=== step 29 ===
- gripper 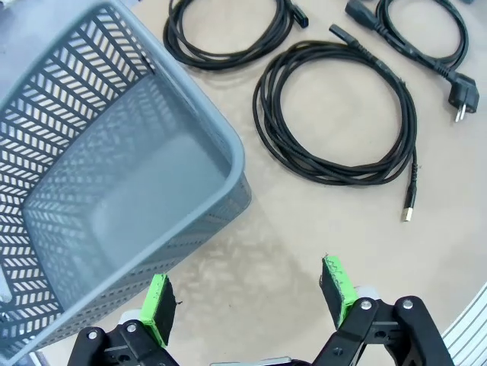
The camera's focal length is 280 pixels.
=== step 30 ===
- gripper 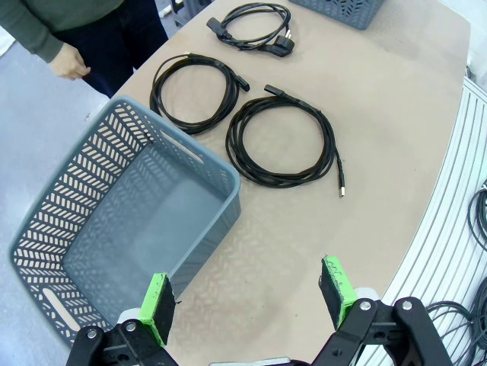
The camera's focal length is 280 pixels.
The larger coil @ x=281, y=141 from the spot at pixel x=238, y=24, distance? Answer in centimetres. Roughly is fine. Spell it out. Thirty centimetres
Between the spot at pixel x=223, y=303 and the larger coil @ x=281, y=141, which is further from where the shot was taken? The larger coil @ x=281, y=141
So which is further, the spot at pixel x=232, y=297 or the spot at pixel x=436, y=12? The spot at pixel x=436, y=12
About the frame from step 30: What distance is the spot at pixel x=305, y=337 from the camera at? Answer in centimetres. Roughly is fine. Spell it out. Thirty-five centimetres
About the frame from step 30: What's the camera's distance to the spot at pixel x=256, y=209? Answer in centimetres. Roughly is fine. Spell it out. Forty centimetres
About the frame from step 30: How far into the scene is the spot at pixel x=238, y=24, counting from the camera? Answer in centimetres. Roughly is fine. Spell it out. Fifty-two centimetres
